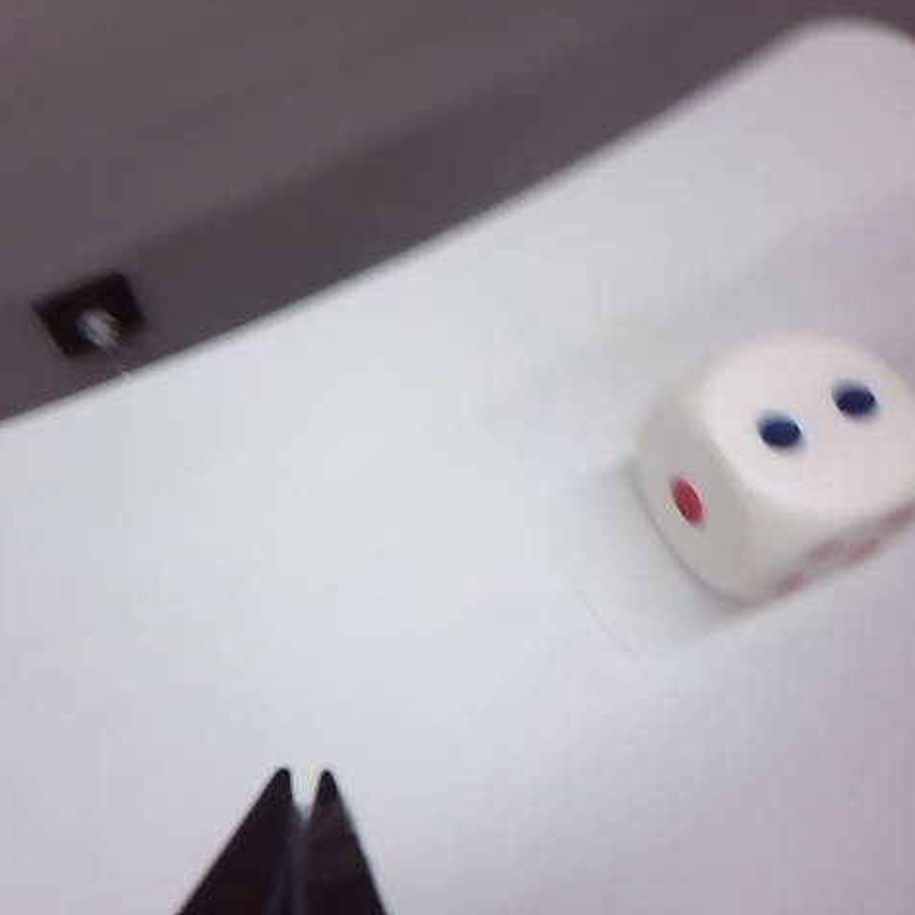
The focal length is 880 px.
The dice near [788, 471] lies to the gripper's right.
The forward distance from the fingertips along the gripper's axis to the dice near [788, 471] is 0.199 m.
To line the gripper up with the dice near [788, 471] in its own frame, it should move 0.146 m right and 0.073 m down.
